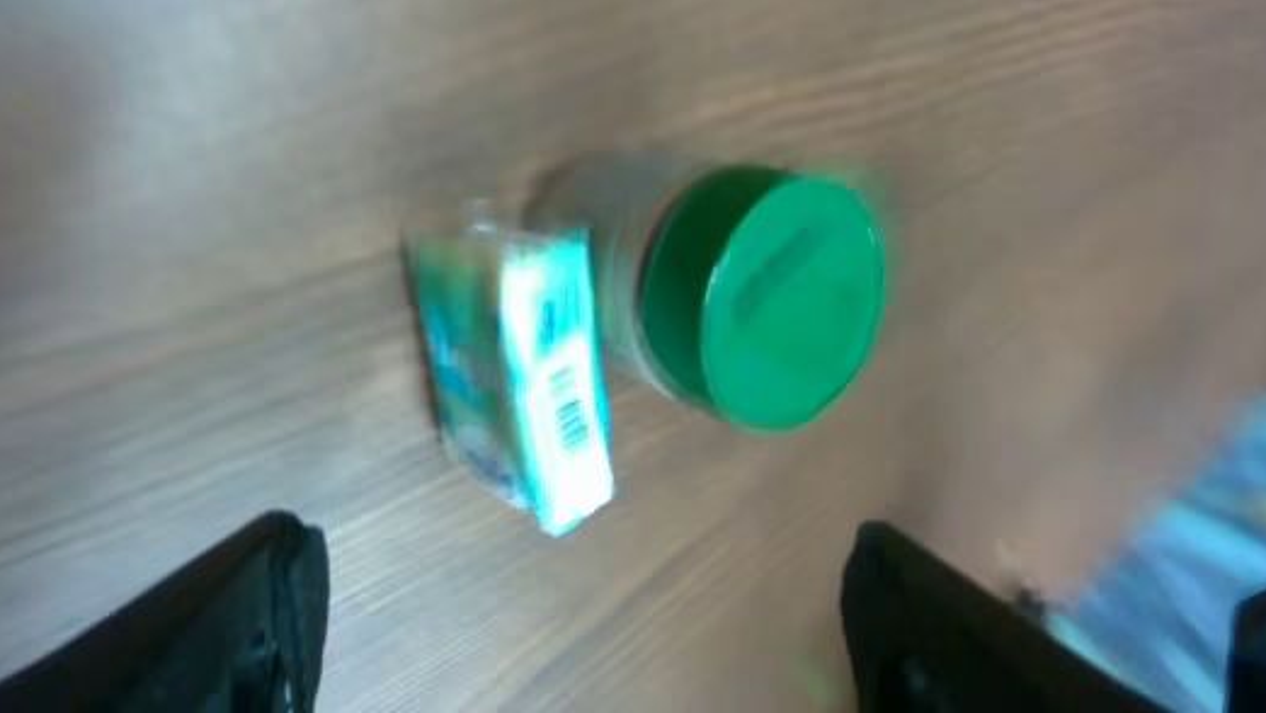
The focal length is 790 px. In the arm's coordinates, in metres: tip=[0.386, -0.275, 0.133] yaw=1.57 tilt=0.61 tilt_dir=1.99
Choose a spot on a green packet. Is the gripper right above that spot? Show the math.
Green packet: pixel (503, 280)
Going straight down, the gripper lands at: (290, 307)
Gap right in the image: about 0.038 m
Gap up in the image: about 0.013 m
Image right, in the arm's axes = (cos(yaw), sin(yaw)) = (cos(1.57), sin(1.57)) = (0.001, 1.000)
Image up, in the arm's axes = (-sin(yaw), cos(yaw)) = (-1.000, 0.001)
Move = gap right * image right + gap up * image up = 0.038 * (0.001, 1.000) + 0.013 * (-1.000, 0.001) = (-0.013, 0.038) m
Goal = tip + move = (0.386, -0.275) + (-0.013, 0.038) = (0.373, -0.237) m
Distance to move = sqrt((-0.013)^2 + 0.038^2) = 0.040 m
Lined up (within 0.02 m)? 0.040 >= 0.02, so no
